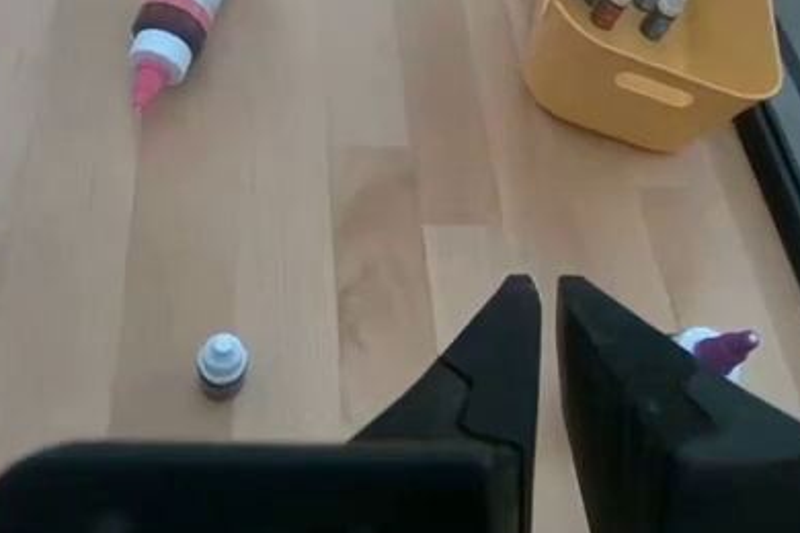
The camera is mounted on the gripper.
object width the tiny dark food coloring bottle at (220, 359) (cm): 1.9
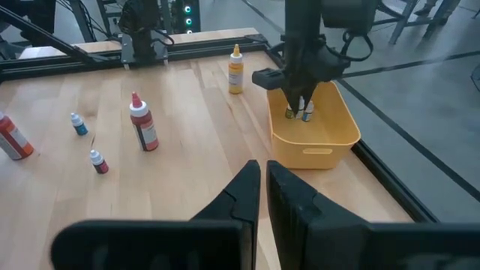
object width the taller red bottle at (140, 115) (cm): 3.3
